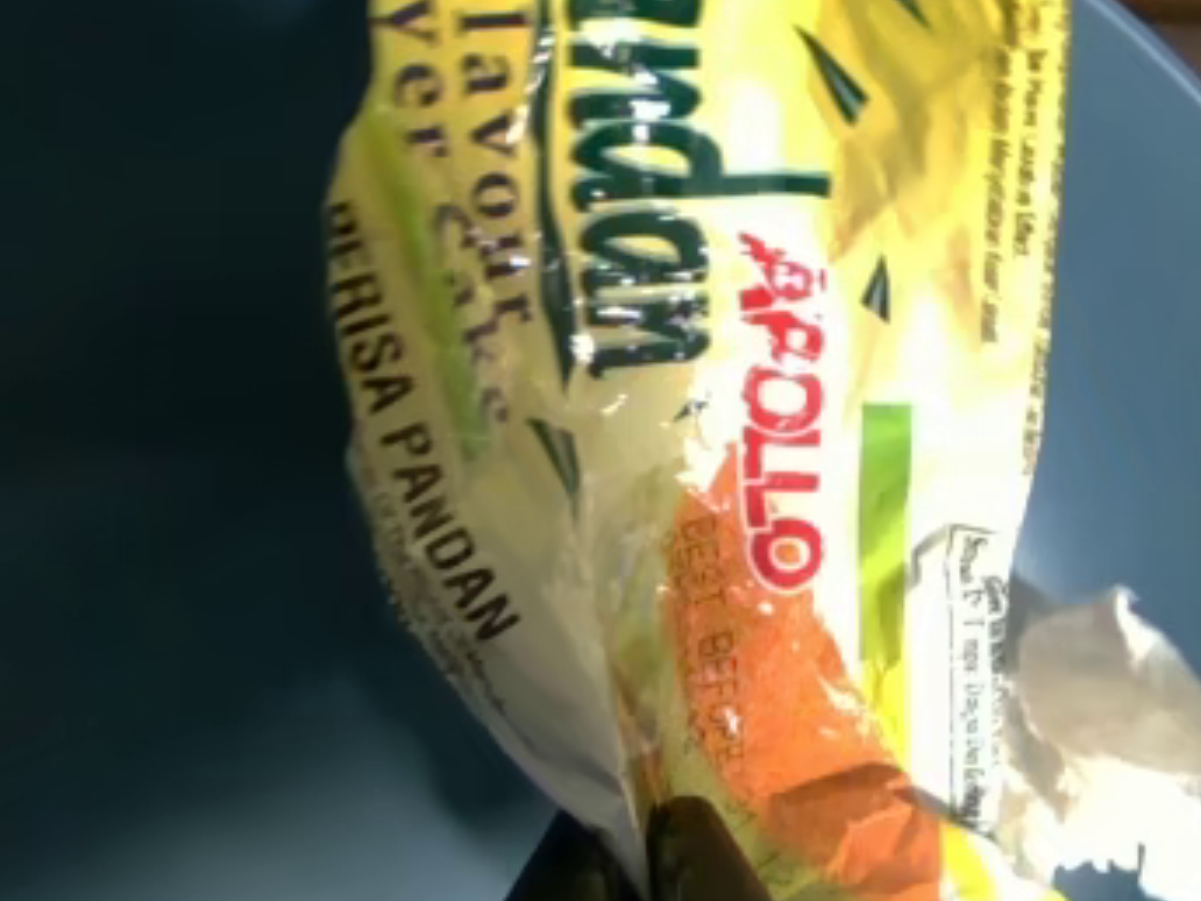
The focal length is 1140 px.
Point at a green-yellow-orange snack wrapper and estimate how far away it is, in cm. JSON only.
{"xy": [700, 183], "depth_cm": 8.5}
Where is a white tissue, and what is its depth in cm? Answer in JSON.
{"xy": [1143, 742], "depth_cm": 12.2}
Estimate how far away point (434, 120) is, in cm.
8.2
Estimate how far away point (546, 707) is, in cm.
8.4
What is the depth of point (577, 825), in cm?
8.5
